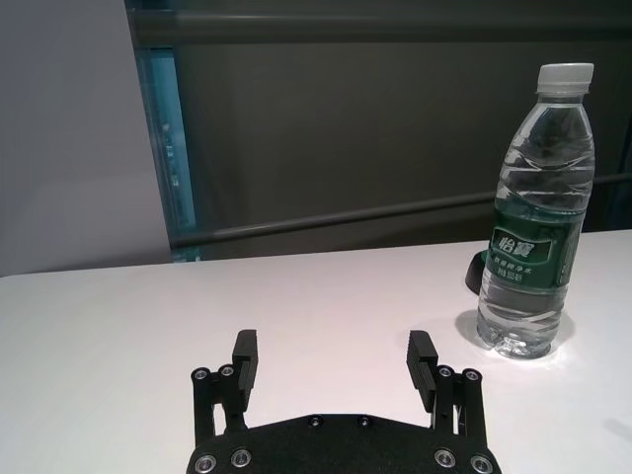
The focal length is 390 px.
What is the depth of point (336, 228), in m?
1.060
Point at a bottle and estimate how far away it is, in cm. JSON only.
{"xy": [545, 185], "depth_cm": 27.2}
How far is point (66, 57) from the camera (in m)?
0.441
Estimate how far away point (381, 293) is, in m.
0.435
